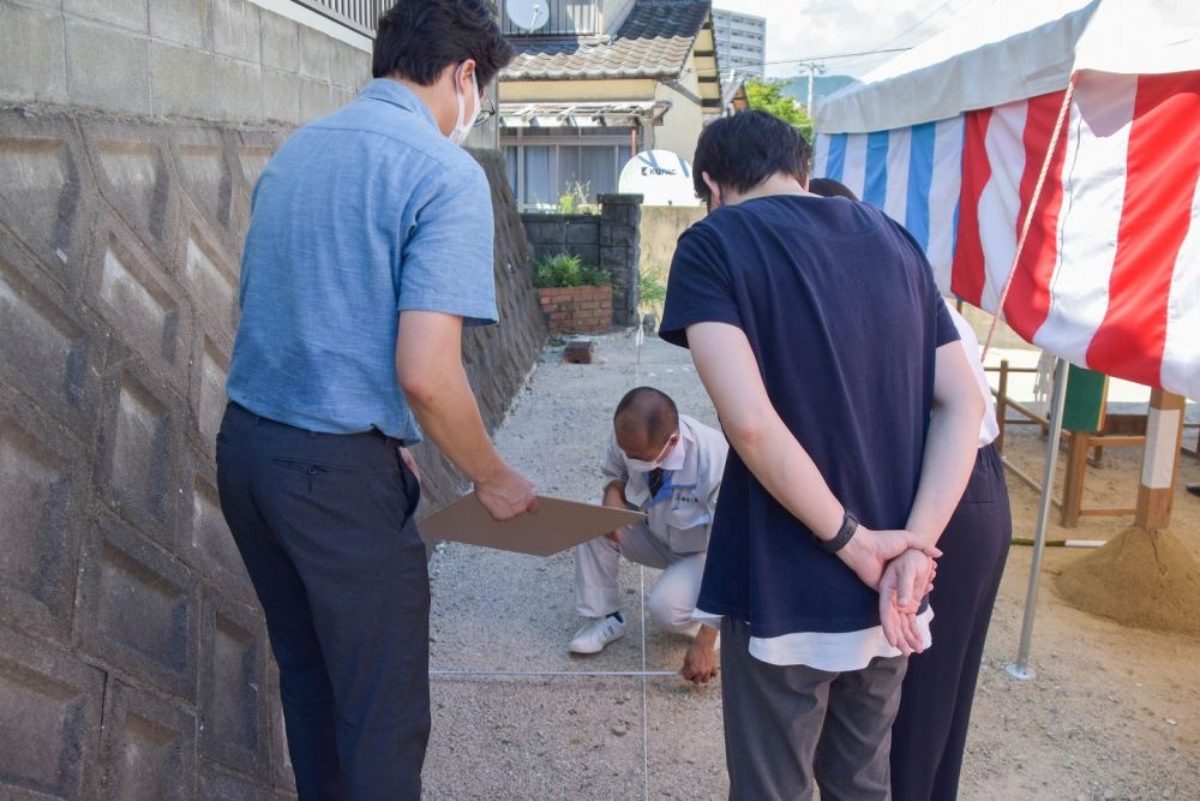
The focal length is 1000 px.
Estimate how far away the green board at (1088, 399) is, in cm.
530.1
